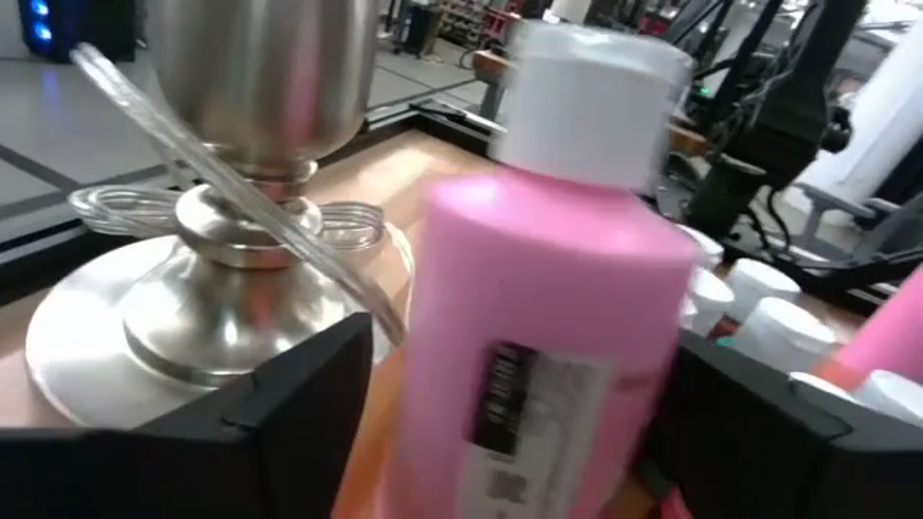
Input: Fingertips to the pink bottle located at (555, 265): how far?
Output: 0.046 m
